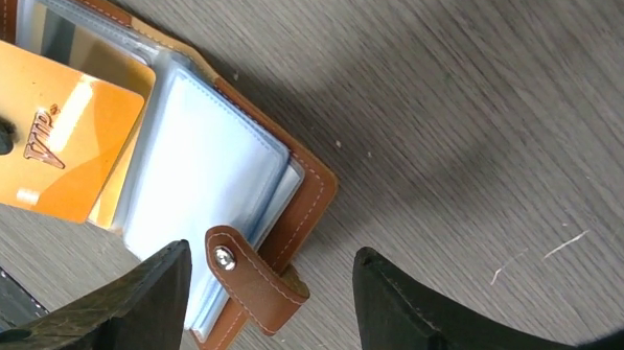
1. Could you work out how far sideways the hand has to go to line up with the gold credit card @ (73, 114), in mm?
71 mm to the left.
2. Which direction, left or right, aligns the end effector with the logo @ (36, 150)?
Left.
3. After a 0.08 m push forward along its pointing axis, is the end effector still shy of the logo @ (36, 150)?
No.
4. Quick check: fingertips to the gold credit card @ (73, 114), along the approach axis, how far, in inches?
1.8 in.
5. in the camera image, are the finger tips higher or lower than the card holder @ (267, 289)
Higher.
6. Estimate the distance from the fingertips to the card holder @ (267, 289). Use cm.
1.2 cm.
